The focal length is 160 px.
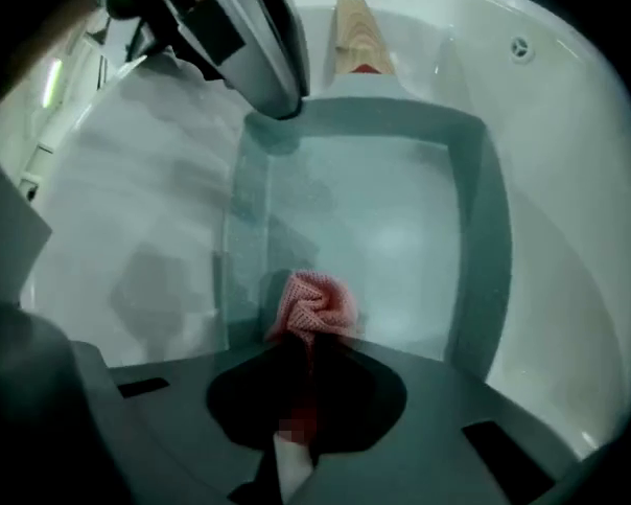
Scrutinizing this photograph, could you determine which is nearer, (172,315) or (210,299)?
(172,315)

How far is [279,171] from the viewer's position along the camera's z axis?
11.4 centimetres

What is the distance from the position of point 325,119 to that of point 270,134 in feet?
0.14

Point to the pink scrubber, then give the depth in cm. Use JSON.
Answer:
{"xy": [316, 304], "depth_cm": 10.4}

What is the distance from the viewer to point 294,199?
0.11 m

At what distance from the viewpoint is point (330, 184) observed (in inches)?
4.22

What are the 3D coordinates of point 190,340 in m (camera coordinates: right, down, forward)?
(-0.095, 0.066, 0.091)

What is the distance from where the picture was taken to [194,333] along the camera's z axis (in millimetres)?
95

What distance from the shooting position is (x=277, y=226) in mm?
114

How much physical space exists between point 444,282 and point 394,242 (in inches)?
1.83

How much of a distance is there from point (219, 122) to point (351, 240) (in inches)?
6.13

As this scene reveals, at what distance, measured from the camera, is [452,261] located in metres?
0.09

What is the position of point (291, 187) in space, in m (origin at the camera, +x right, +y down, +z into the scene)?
(-0.017, -0.049, 0.112)

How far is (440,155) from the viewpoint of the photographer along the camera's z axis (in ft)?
0.30

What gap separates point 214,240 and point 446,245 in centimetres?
17.5

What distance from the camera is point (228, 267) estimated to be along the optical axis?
0.284ft
